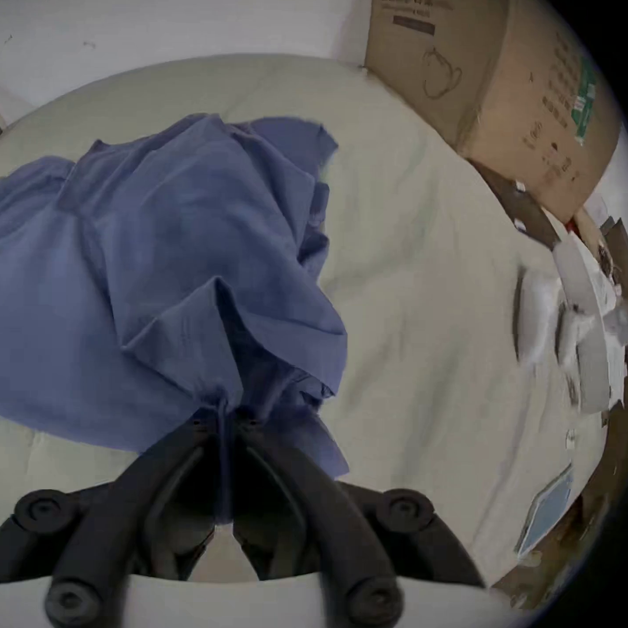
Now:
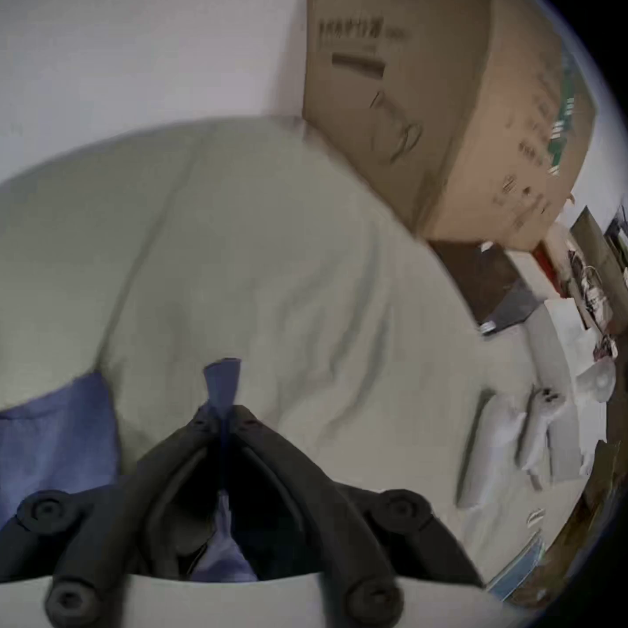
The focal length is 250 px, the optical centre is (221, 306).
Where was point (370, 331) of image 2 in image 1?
[422, 183]
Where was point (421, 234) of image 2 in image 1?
[462, 151]
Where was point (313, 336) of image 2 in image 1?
[377, 171]
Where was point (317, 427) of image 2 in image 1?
[387, 223]
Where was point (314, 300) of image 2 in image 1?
[376, 154]
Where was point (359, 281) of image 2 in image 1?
[411, 157]
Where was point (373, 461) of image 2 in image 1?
[437, 266]
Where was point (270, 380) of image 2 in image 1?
[344, 184]
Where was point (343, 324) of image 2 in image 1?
[400, 173]
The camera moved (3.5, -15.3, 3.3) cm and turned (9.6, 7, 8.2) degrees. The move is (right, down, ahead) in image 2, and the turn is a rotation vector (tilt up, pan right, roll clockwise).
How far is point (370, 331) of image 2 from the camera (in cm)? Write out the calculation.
Match in image 1: (422, 183)
Lens distortion: too large to triangulate
Estimated depth ~ 21.3 cm
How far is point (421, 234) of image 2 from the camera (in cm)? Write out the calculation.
Match in image 1: (462, 151)
Lens distortion: too large to triangulate
Estimated depth ~ 27.8 cm
